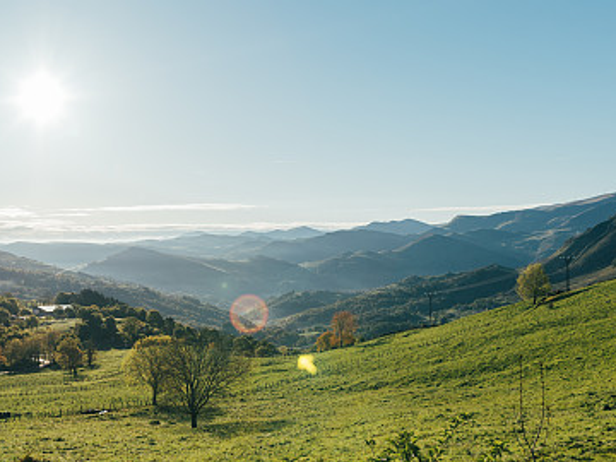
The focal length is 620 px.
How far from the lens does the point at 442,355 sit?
62.9m

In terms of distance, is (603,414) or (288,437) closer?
(603,414)

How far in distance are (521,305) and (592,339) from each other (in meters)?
28.4

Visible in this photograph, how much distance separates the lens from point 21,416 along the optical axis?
60300 mm

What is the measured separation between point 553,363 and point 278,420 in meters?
20.7

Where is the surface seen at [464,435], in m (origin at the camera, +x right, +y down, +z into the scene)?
(7.14, 10.04, 32.35)

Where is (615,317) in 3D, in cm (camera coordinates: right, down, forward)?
(2557, 773, 6104)

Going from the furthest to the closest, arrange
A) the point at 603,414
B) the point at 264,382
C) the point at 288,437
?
the point at 264,382 > the point at 288,437 > the point at 603,414

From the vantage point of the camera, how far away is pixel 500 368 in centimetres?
5361

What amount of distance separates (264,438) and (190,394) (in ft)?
54.6

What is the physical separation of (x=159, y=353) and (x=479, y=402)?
30.3m

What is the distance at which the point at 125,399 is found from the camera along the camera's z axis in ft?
223

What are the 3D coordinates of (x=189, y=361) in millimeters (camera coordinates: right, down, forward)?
(-11531, 12550, 57266)

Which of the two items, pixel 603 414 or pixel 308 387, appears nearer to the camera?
pixel 603 414

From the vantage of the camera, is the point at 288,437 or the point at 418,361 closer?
the point at 288,437

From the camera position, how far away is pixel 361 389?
57.0m

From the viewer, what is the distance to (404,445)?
8.99 m

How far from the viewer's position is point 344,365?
71078 millimetres

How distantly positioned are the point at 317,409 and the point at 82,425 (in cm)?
2026

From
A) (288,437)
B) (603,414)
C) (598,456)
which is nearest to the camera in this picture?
(598,456)

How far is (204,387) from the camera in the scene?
188 feet

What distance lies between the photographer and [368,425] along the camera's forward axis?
131 ft

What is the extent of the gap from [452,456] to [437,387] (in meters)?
24.3
